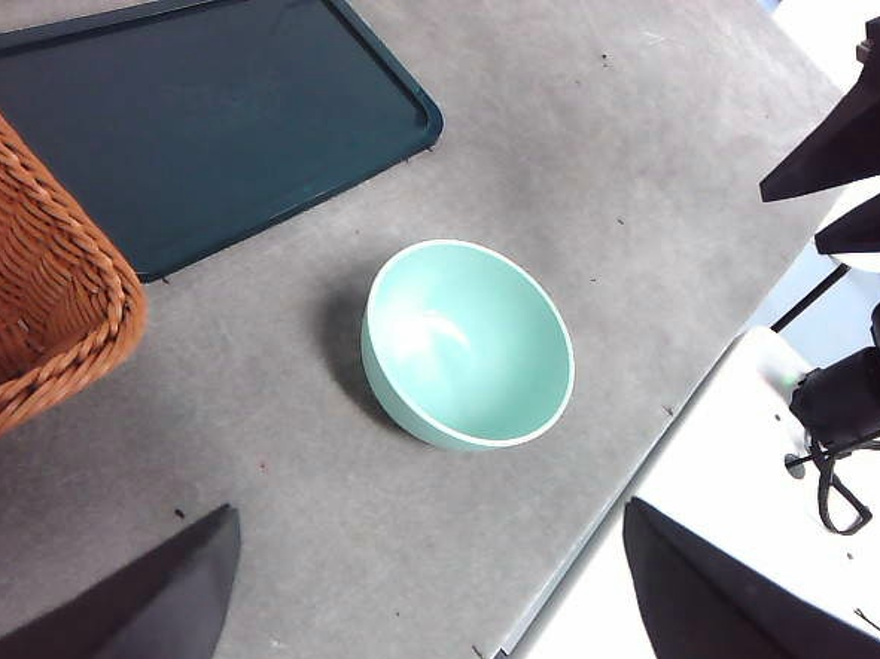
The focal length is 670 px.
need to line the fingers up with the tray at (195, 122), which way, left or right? Left.
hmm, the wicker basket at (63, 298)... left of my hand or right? Left.
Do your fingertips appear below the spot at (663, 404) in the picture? Yes.
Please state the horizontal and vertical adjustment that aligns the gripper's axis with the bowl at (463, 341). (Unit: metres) Right by 0.017m, then down by 0.064m.
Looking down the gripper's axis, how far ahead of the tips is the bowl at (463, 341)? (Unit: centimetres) Roughly 28.7cm.
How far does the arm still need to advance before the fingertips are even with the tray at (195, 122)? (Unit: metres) Roughly 0.321m.
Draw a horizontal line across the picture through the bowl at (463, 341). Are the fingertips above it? No.
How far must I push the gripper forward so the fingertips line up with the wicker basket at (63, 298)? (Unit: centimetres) Roughly 17.5cm.
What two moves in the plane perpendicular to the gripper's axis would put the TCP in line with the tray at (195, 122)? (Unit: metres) Left by 0.142m, then up by 0.061m.
